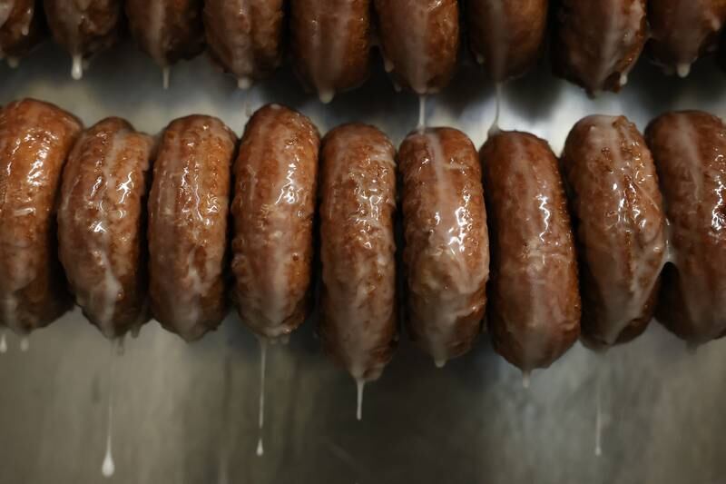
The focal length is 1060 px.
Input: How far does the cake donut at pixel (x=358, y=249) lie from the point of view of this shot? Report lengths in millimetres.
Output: 346
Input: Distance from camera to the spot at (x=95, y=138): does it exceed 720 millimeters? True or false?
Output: false
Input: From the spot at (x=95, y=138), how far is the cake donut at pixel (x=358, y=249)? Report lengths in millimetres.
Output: 98
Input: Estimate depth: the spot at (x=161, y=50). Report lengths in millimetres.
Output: 384
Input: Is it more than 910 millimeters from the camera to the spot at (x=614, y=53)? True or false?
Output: false
